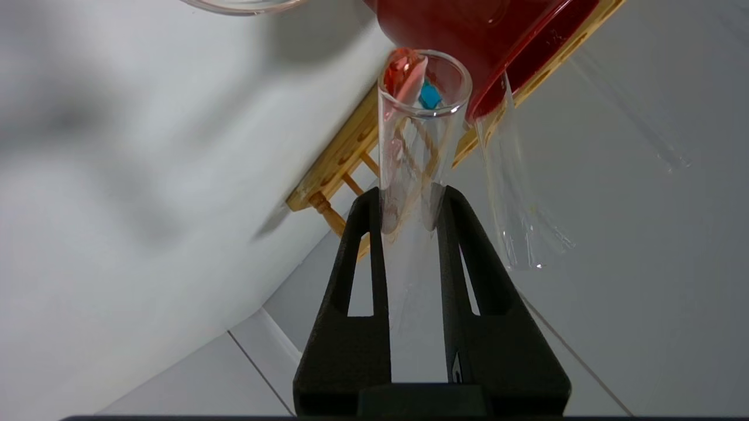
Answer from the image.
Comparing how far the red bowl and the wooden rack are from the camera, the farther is the wooden rack.
